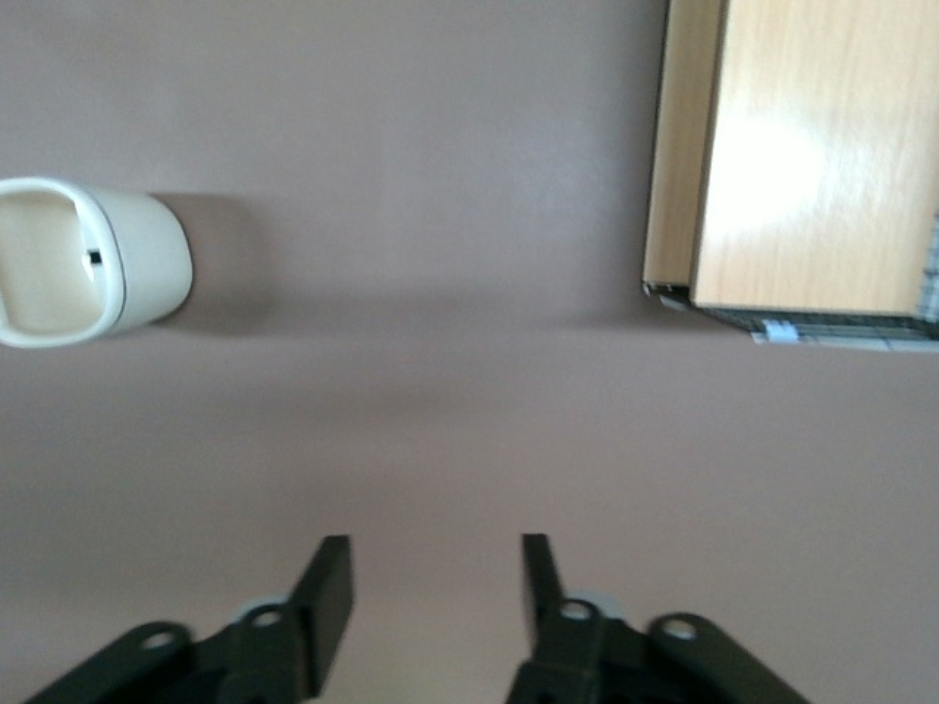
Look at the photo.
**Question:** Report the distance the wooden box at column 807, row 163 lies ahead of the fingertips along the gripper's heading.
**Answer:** approximately 24 cm

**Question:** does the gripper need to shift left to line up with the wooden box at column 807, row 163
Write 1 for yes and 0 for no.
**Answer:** 0

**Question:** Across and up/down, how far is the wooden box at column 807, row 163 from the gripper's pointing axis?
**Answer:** 23 cm to the right, then 15 cm up

